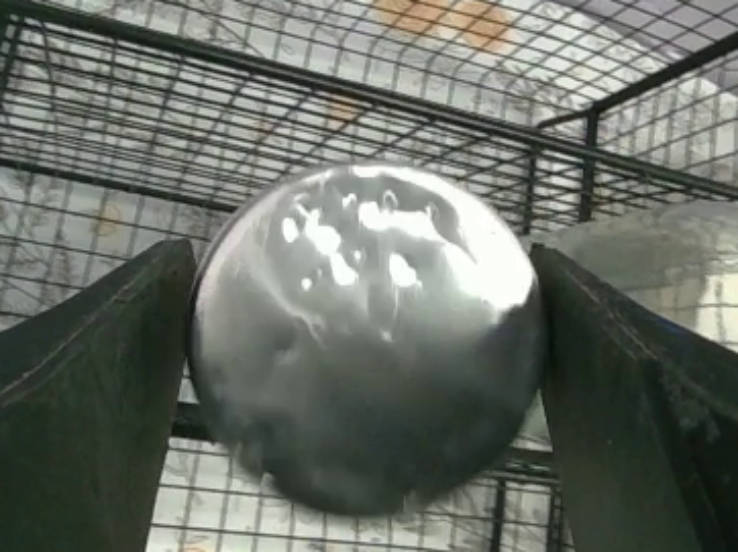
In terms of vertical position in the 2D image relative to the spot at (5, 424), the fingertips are further up.
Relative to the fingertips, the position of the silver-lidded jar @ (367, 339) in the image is lower.
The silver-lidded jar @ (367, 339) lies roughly 3.1 centimeters from the fingertips.
